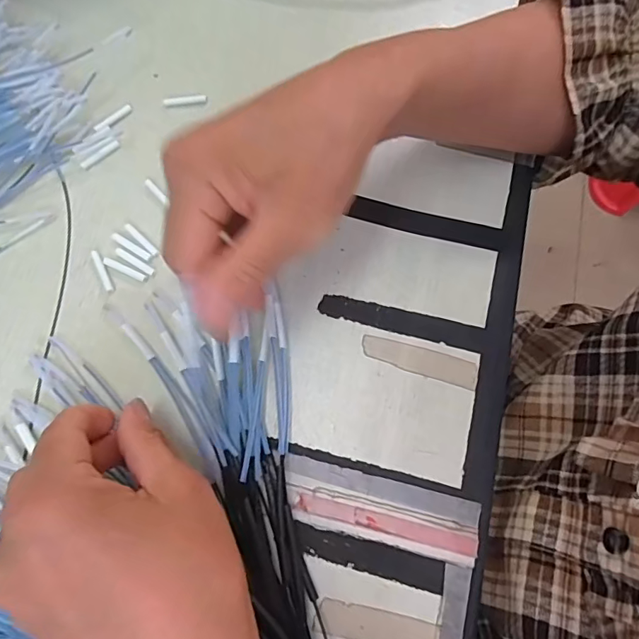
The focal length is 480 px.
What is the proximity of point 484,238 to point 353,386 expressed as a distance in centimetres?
11.4

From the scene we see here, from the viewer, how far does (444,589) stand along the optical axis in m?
0.224

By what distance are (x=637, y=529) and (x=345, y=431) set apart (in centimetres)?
12.8

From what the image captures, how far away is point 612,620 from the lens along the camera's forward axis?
0.194 m

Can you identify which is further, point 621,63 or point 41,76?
point 41,76

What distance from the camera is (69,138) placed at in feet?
0.923

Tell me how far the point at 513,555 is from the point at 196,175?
227 millimetres

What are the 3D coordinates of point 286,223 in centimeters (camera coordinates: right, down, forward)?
(-1.3, -3.7, 18.4)

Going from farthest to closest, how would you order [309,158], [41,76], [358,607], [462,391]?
1. [41,76]
2. [462,391]
3. [358,607]
4. [309,158]

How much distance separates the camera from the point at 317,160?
18.0 cm

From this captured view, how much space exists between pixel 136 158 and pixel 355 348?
0.570 ft

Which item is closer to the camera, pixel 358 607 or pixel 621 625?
pixel 621 625

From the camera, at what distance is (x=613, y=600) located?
0.196 meters

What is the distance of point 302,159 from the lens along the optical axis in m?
0.179

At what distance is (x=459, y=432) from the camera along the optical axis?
0.244 meters

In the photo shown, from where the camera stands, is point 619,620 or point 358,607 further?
point 358,607

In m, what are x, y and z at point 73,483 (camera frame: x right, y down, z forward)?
(-0.082, 0.054, 0.158)

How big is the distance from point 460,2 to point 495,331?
23.0cm

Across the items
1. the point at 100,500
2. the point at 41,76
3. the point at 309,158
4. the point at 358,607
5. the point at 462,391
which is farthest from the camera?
the point at 41,76

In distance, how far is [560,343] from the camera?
0.315 metres

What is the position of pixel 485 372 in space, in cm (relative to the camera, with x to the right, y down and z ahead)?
(8.8, 2.8, 25.3)

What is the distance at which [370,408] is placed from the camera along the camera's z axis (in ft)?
0.807
